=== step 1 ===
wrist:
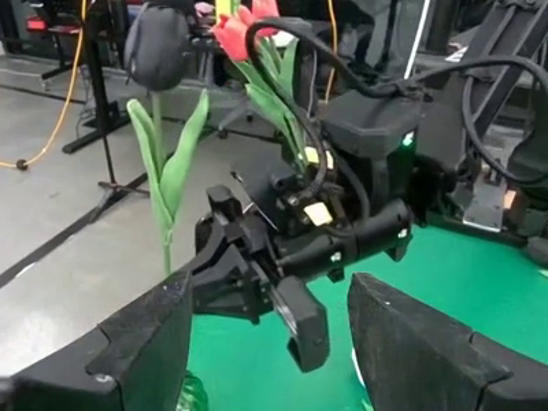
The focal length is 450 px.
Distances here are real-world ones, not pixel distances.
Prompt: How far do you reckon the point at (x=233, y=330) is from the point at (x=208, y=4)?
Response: 219.3 cm.

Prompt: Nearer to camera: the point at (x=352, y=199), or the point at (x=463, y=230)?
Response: The point at (x=352, y=199).

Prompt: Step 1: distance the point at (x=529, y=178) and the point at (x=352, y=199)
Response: 37.1 cm.

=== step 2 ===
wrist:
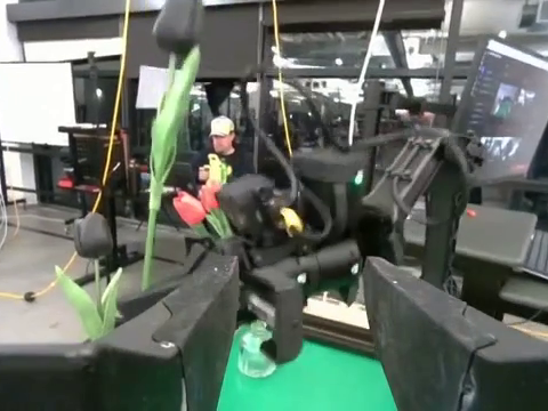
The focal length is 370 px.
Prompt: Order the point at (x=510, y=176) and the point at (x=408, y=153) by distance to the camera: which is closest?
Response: The point at (x=408, y=153).

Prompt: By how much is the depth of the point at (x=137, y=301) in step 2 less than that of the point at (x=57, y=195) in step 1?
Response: 203.9 cm.

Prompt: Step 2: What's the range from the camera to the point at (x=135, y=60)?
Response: 341.7 cm.

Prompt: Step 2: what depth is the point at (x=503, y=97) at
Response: 93.1 cm.

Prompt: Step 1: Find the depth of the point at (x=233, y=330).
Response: 50.4 cm.

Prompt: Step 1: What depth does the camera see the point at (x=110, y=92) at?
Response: 340.1 cm.

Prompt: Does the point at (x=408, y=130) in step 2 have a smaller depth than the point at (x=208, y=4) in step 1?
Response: Yes.

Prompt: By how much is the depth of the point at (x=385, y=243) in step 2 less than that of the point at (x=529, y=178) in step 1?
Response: 23.1 cm.

